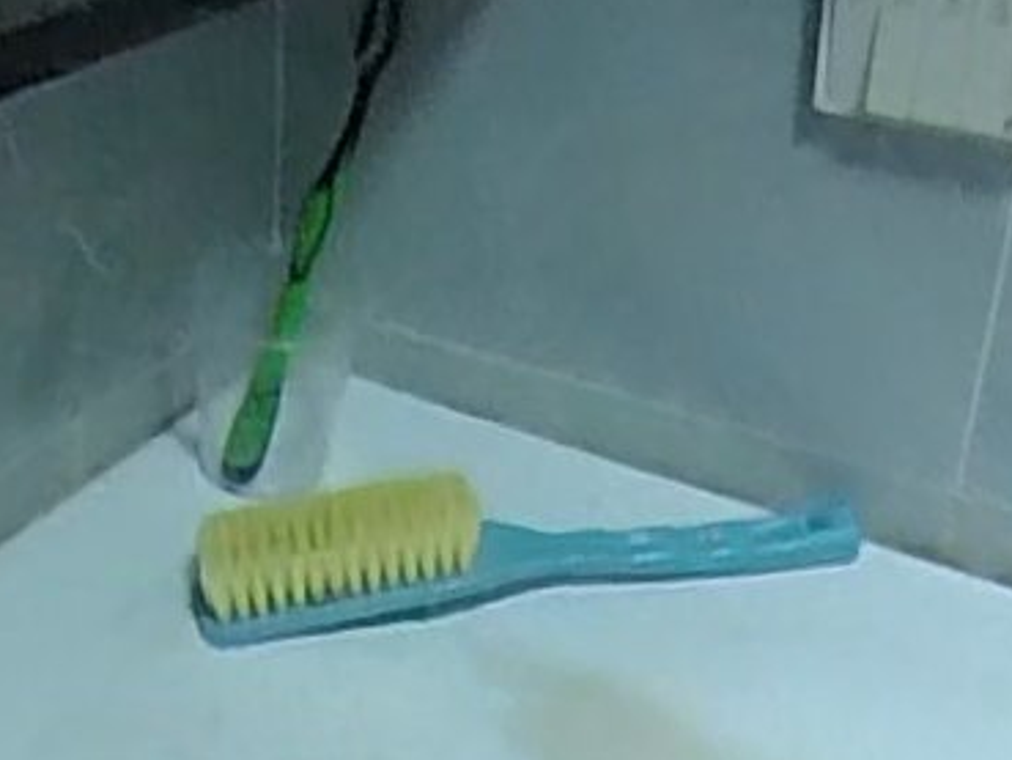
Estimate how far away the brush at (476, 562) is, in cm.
57.2
